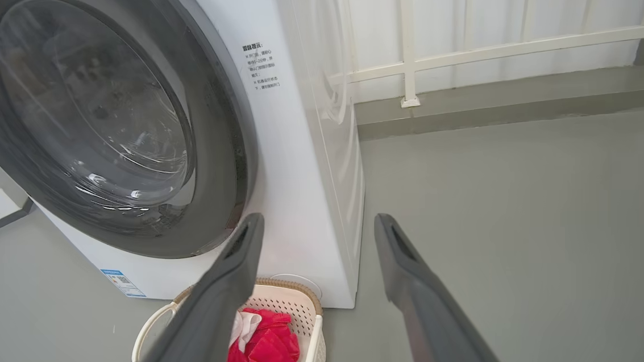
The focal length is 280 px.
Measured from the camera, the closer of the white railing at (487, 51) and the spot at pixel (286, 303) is the spot at pixel (286, 303).
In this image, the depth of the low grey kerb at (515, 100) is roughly 104 centimetres.
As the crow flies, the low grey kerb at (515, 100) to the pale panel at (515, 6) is 33 centimetres.
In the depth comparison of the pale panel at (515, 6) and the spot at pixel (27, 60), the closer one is the spot at pixel (27, 60).
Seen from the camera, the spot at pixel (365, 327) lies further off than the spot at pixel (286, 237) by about 9 centimetres.
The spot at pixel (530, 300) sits 52 centimetres from the camera.
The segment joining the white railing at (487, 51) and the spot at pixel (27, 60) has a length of 130 centimetres.
